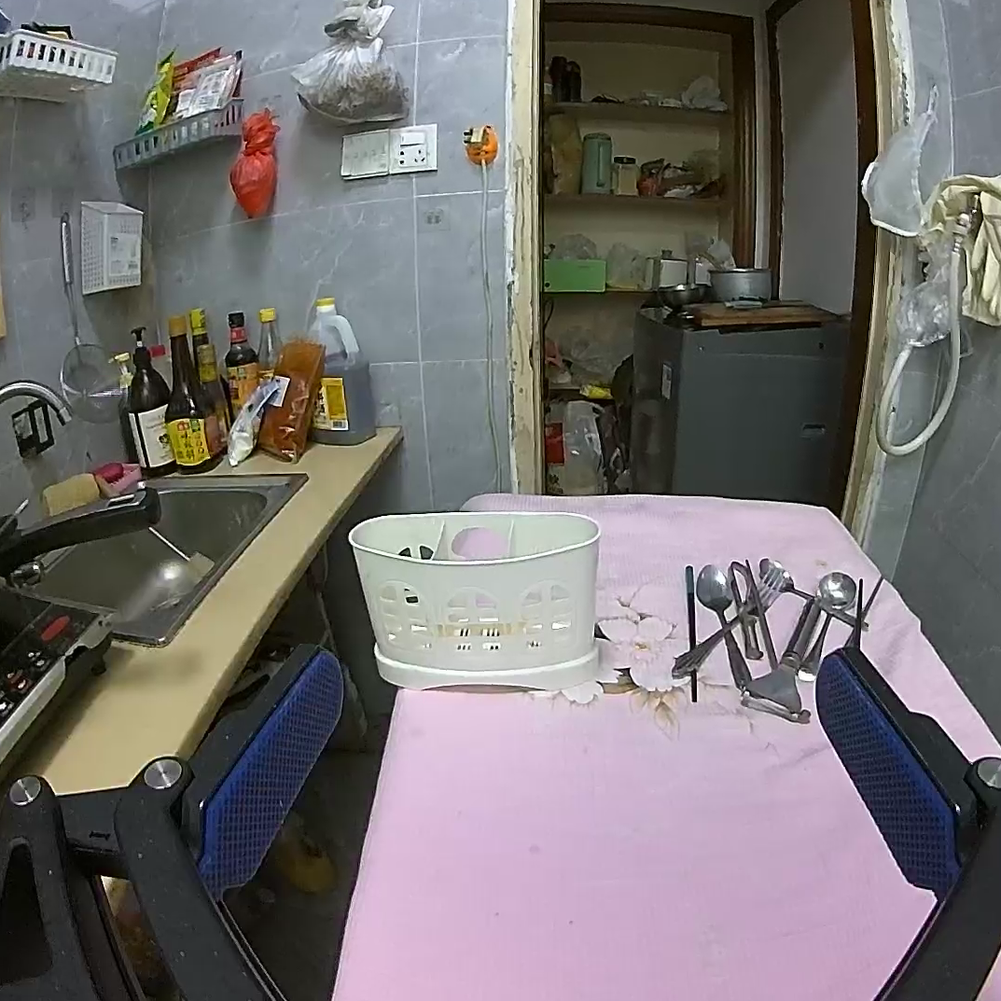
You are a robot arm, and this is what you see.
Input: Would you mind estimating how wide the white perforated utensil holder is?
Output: 125 mm
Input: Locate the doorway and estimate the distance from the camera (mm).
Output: 683,258, 2152 mm
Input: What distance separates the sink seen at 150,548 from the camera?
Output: 711 mm
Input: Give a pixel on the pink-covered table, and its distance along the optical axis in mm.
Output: 618,846, 306 mm
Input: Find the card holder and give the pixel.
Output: I can't spot any card holder.
